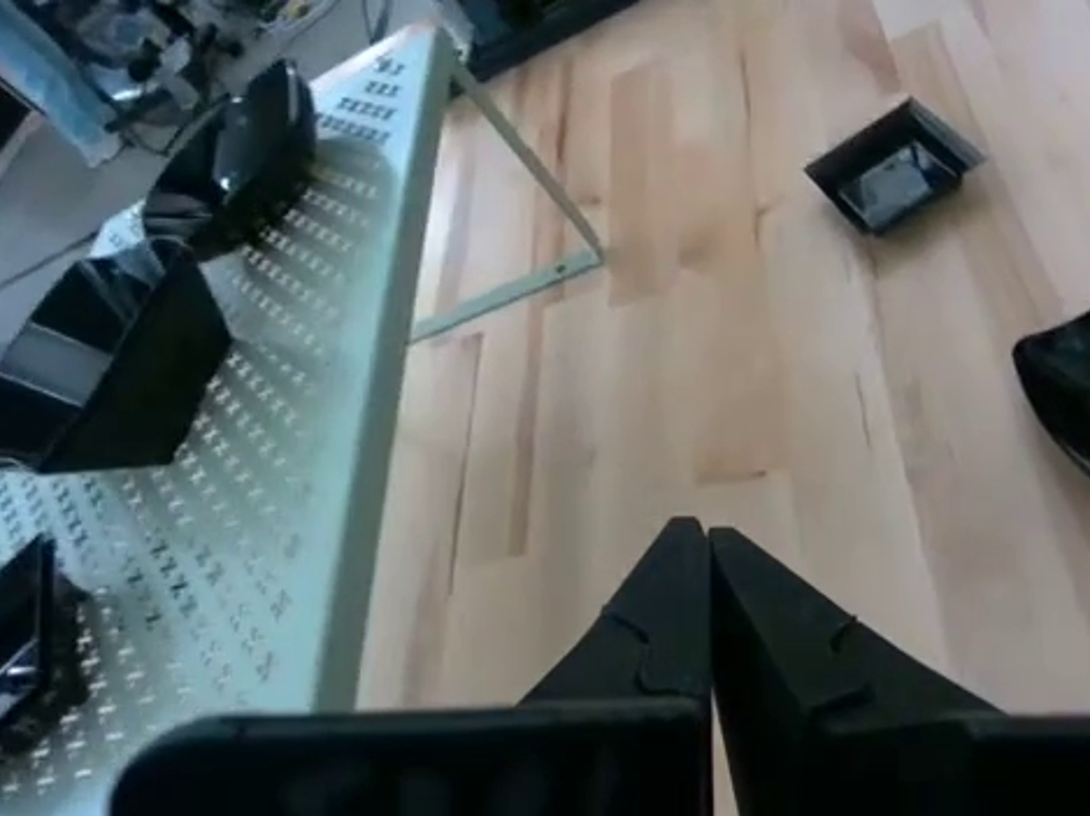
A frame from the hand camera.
What does the small square black plate @ [900, 163] measure across?
Answer: 6.1 cm
Depth estimate for the small square black plate @ [900, 163], please.
Answer: 35.8 cm
